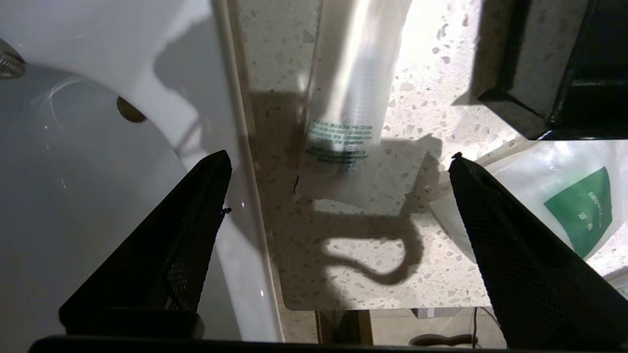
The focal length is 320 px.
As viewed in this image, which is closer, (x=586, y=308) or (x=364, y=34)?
(x=586, y=308)

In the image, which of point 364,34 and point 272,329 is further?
point 272,329

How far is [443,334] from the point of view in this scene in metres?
1.421

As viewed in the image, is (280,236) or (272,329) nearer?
(280,236)

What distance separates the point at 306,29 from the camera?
0.126 meters

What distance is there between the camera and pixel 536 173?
0.426 ft

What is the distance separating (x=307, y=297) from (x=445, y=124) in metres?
0.122

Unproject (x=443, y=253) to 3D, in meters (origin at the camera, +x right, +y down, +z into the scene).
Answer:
(0.067, 0.039, 0.170)

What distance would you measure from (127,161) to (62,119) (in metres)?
0.150

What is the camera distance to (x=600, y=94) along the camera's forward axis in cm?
8.9

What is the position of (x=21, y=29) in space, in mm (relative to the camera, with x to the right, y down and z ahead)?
(-286, -145, 306)

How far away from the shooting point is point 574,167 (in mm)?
128

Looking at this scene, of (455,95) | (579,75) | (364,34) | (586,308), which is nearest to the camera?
(586,308)

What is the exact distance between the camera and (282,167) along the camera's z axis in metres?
0.153

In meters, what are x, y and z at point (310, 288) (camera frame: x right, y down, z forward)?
(-0.004, 0.063, 0.185)

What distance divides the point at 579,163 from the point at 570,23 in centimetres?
6.5

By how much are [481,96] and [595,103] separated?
0.044 metres

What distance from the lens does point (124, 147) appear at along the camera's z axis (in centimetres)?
71.1

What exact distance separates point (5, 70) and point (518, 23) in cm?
44.4

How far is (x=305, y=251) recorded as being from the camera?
0.173 metres

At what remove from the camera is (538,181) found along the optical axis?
5.08 inches

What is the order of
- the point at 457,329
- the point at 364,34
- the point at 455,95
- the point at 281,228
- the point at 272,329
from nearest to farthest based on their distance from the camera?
the point at 364,34 → the point at 455,95 → the point at 281,228 → the point at 272,329 → the point at 457,329

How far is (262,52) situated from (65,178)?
31.13 inches
